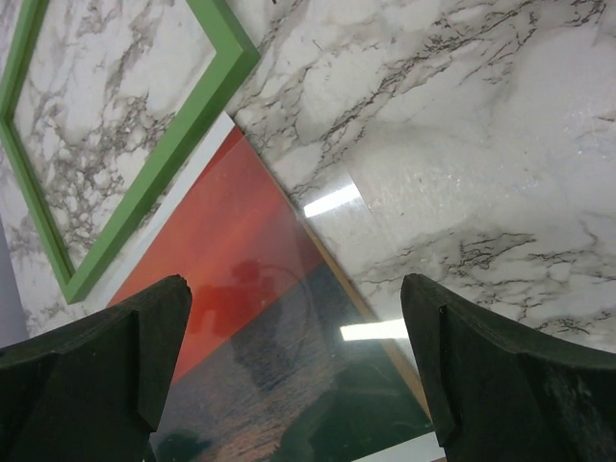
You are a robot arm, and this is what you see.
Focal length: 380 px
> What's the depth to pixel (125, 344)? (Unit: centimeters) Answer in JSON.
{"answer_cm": 9.7}
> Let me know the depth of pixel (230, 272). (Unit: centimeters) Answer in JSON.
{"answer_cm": 33.6}
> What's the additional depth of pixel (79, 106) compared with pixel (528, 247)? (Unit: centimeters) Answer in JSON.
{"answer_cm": 26.0}
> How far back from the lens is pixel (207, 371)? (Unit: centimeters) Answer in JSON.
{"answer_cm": 37.5}
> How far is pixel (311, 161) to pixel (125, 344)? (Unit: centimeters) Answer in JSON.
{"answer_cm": 20.2}
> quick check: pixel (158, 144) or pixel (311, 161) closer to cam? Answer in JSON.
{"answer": "pixel (311, 161)"}
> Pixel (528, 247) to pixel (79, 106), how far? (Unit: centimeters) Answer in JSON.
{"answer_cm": 50.7}
